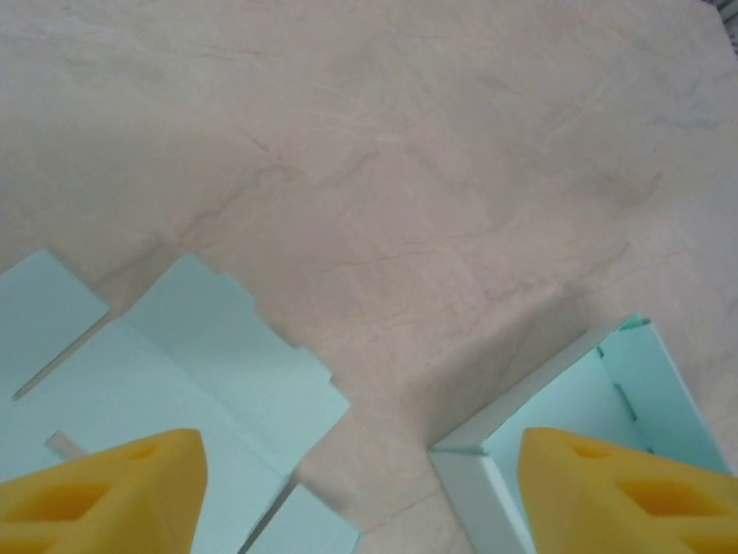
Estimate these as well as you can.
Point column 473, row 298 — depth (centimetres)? approximately 27.7 cm
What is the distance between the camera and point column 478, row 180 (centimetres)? approximately 30.8 cm
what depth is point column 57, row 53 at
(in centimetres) approximately 20.9 cm
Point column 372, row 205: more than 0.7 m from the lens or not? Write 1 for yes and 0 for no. 0
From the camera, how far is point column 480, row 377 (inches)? approximately 10.4 in
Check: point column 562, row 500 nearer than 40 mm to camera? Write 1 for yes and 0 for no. 0
